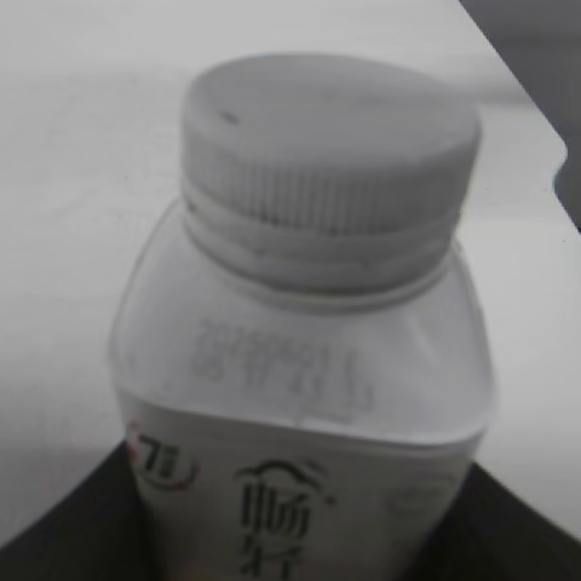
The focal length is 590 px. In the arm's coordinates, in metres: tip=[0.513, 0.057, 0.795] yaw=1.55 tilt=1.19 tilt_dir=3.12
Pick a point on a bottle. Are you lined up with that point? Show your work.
Bottle: pixel (265, 477)
Going straight down, the gripper lands at: (279, 538)
Error right in the picture ≈ -0.002 m
Error up in the picture ≈ -0.025 m, after correcting for the viewing angle (in raw pixels, the point is above the landing spot)
Picture right, in the arm's axes = (cos(yaw), sin(yaw)) = (cos(1.55), sin(1.55)) = (0.021, 1.000)
Picture up, in the arm's axes = (-sin(yaw), cos(yaw)) = (-1.000, 0.021)
Move = error right × picture right + error up × picture up = -0.002 × (0.021, 1.000) + (-0.025) × (-1.000, 0.021) = (0.025, -0.003) m
New position = tip + move = (0.513, 0.057) + (0.025, -0.003) = (0.538, 0.054) m
Distance to move = √(0.025² + (-0.003)²) = 0.025 m
Lined up (within 0.02 m)? 0.025 ≥ 0.02, so no
